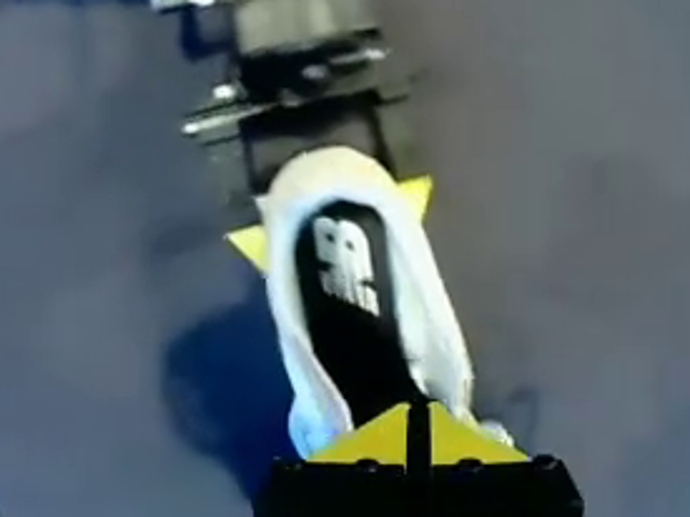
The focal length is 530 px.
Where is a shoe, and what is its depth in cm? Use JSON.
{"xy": [367, 325], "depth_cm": 30.2}
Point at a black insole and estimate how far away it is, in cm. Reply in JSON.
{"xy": [345, 254], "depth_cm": 30.4}
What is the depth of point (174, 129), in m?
0.318
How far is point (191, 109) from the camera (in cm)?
32.1
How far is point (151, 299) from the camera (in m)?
0.313
